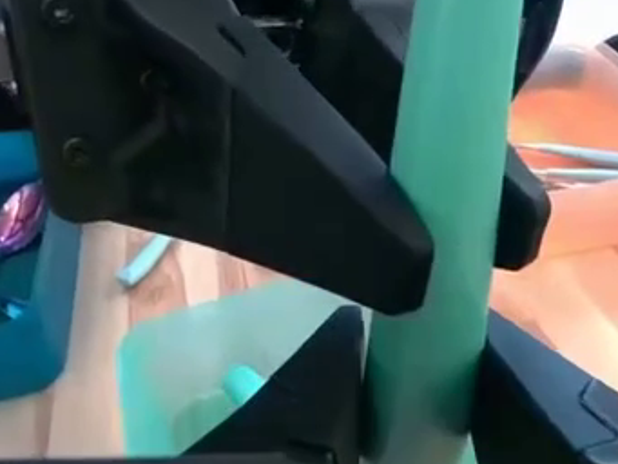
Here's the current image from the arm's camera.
Input: Please tell me the depth of the teal-handled utensil @ [450, 151] as seen from the camera.
Output: 75 millimetres
Input: Figure out whether the surface at [414, 165] or the surface at [258, 357] is nearer the camera.
Output: The surface at [414, 165]
Input: In this image, is the surface at [511, 410] over 50 millimetres away from the camera? Answer yes or no.
Output: Yes
Input: Which one is closer to the lens, the surface at [453, 283] or the surface at [69, 410], in this image?
Output: The surface at [453, 283]
Input: Can you tell if the surface at [499, 102] is closer to the camera than the surface at [397, 38]? Answer yes or no.
Output: Yes
